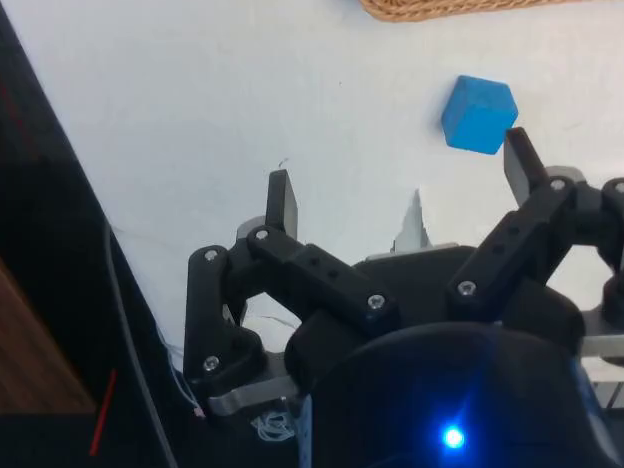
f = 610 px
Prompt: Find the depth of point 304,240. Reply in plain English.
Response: The camera sees point 304,240 at a depth of 74.8 cm.

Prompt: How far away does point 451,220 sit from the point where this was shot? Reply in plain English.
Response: Point 451,220 is at a depth of 71.8 cm.

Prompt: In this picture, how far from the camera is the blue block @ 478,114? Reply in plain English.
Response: Measured from the camera, the blue block @ 478,114 is 55.4 cm away.

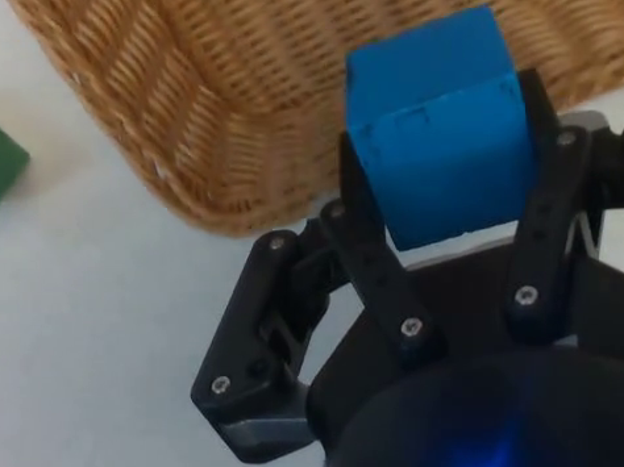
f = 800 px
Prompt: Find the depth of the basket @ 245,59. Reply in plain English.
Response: The camera sees the basket @ 245,59 at a depth of 37.5 cm.

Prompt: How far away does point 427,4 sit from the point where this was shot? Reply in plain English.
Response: Point 427,4 is at a depth of 35.4 cm.

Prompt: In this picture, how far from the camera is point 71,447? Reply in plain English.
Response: Measured from the camera, point 71,447 is 57.5 cm away.

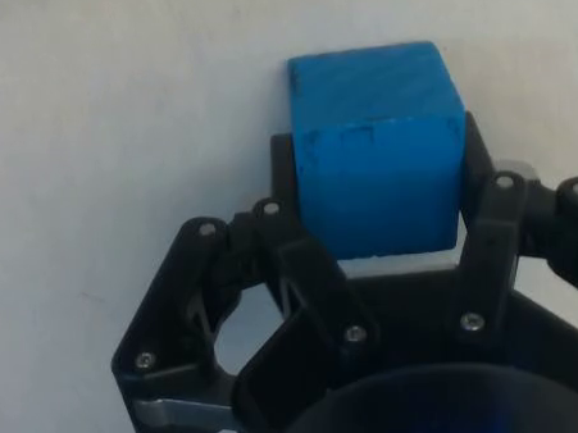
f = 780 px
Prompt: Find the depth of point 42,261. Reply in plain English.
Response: The camera sees point 42,261 at a depth of 30.9 cm.

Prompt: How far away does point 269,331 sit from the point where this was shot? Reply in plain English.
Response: Point 269,331 is at a depth of 33.9 cm.

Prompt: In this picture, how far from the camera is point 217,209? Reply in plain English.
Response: Measured from the camera, point 217,209 is 29.8 cm away.

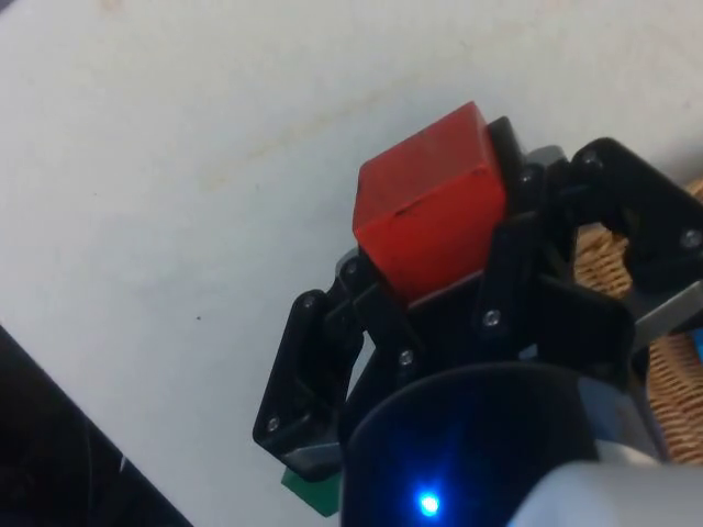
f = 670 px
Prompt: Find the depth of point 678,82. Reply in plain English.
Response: The camera sees point 678,82 at a depth of 35.0 cm.

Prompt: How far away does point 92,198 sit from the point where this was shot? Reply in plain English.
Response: Point 92,198 is at a depth of 46.2 cm.

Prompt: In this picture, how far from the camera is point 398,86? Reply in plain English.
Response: Measured from the camera, point 398,86 is 37.9 cm away.

